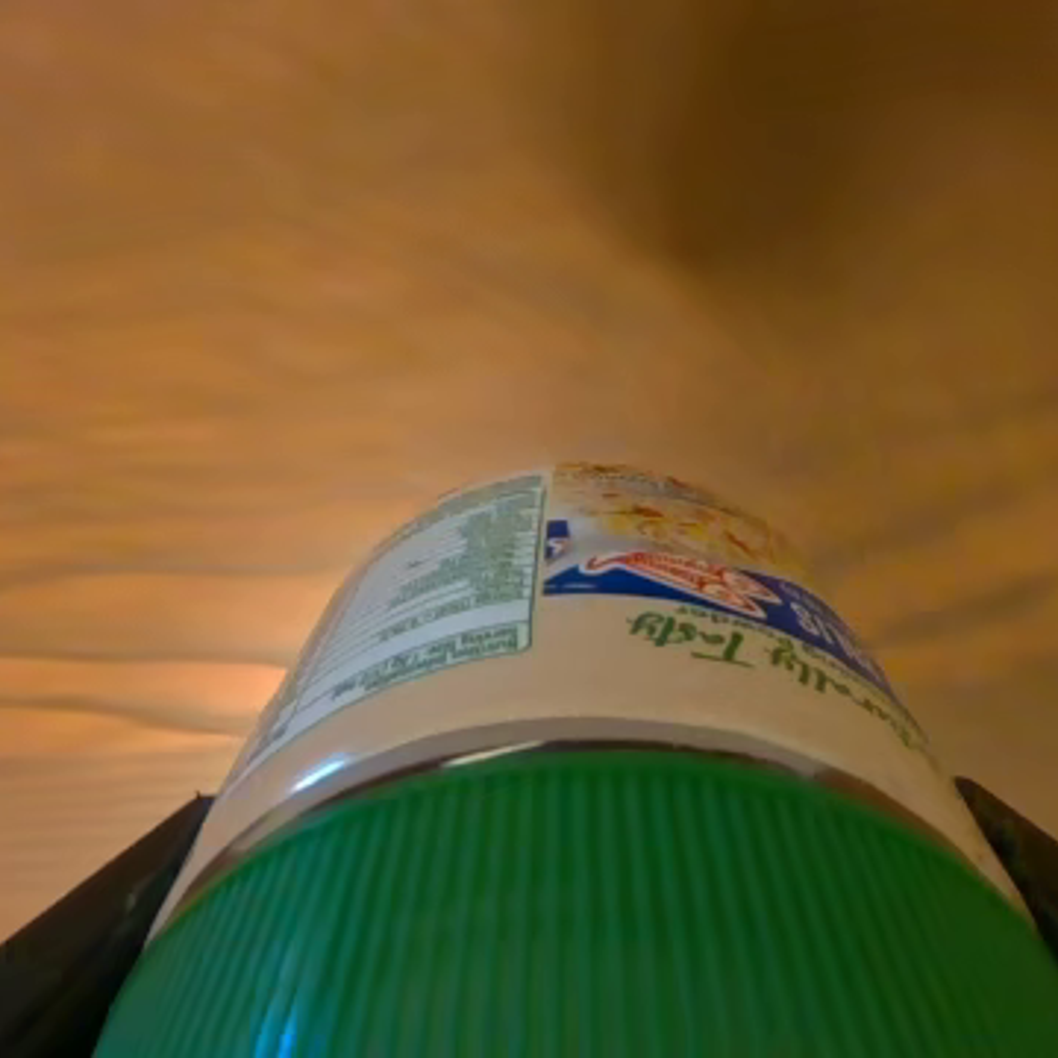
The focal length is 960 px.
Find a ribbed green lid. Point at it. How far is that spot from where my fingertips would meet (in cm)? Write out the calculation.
Where the fingertips would meet: pixel (568, 875), depth ≈ 9.5 cm
Ribbed green lid: pixel (621, 900), depth ≈ 5.0 cm
Ahead = object depth − fingertip depth = 5.0 − 9.5 = -4.5 cm
Right of the fingertips ≈ 0.3 cm
Down from the fingertips ≈ -1.5 cm
Straight-line distance = √(ahead² + right² + down²) = √((-4.5)² + 0.3² + (-1.5)²) = 4.8 cm
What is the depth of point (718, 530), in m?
0.093
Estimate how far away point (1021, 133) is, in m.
0.201
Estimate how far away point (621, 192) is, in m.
0.211
